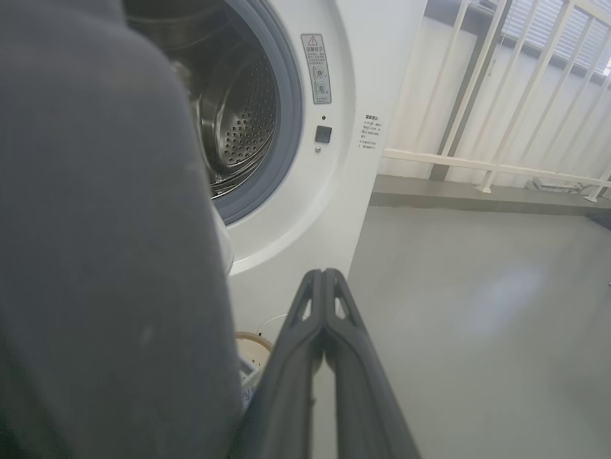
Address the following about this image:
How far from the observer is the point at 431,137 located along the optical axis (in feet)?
4.813

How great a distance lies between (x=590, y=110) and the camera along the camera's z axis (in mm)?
1572

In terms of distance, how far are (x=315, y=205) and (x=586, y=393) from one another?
79.3 cm

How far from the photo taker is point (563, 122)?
1.555 m

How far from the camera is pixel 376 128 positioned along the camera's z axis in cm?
43.0

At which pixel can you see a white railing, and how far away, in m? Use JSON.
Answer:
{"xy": [529, 95], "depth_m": 1.389}

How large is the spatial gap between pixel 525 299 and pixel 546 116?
111.0 cm

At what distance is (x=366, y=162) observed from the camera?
0.454 meters

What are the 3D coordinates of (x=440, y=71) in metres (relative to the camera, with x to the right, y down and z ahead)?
(0.569, -0.669, 1.272)

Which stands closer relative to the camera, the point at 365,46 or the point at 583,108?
the point at 365,46

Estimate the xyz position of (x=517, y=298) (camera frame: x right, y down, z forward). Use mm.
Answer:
(679, 222, 962)

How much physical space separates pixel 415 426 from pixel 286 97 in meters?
0.584

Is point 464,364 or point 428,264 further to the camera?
point 428,264

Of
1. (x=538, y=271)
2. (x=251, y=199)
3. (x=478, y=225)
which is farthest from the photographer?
(x=478, y=225)

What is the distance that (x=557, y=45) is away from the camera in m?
1.310

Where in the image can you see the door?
[53,255]

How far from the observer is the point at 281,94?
0.388 meters

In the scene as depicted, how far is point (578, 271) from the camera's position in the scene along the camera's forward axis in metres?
1.200

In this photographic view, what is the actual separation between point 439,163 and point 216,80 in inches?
47.19
